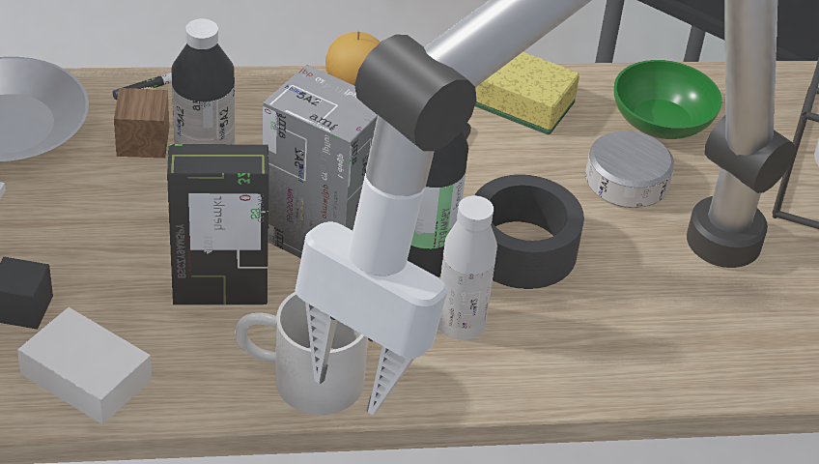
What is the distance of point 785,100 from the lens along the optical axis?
5.702ft

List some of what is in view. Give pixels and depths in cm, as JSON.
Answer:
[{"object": "block", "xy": [85, 364], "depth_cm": 135.4}, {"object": "can", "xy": [629, 169], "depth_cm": 158.2}]

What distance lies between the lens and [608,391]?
1.417 m

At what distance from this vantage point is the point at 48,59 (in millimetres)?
2992

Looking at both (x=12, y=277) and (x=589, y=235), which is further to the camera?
(x=589, y=235)

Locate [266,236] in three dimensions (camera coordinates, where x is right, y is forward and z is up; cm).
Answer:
(-12.5, 140.4, -0.4)

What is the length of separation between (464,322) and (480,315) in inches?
0.63

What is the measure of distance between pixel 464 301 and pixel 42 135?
48.2cm

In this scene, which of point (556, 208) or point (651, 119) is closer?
point (556, 208)

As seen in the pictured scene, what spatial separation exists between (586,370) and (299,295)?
0.352 meters

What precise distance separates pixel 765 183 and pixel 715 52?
172.9 cm

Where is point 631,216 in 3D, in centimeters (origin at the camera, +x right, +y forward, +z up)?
(21.8, 158.5, 1.6)

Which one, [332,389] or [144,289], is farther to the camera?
[144,289]

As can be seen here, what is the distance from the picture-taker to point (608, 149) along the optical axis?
160.2cm

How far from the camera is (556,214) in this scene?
5.045ft

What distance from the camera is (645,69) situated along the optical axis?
5.619ft

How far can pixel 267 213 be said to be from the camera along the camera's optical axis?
138.5 cm

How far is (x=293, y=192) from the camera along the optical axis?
4.788 feet
